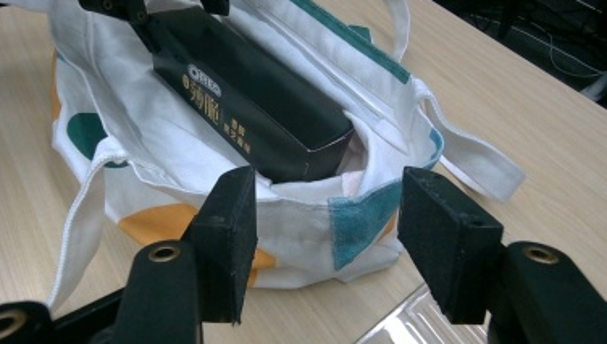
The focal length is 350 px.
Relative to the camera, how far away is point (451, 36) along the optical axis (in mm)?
421

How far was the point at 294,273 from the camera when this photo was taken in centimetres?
20.6

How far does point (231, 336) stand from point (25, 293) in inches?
4.99

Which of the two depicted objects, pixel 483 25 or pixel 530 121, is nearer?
pixel 530 121

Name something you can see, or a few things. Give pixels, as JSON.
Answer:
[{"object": "bag", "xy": [199, 196]}]

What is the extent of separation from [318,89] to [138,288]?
0.22 m

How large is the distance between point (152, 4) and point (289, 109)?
0.574 feet

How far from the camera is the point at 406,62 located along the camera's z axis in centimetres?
37.9

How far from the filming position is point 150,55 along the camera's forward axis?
32.1cm

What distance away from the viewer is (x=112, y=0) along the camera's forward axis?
0.671 ft

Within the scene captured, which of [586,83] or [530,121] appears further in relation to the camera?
[586,83]

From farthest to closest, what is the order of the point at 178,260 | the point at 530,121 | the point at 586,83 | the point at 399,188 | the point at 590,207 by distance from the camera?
the point at 586,83
the point at 530,121
the point at 590,207
the point at 399,188
the point at 178,260

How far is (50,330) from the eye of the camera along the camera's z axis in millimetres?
58

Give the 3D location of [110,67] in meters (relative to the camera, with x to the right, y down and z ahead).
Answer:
(-0.168, -0.091, 0.299)

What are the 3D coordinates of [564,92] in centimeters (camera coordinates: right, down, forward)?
(28.3, -8.6, 38.3)

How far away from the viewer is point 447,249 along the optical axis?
0.252ft

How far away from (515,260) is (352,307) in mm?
170

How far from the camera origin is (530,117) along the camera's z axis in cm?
35.2
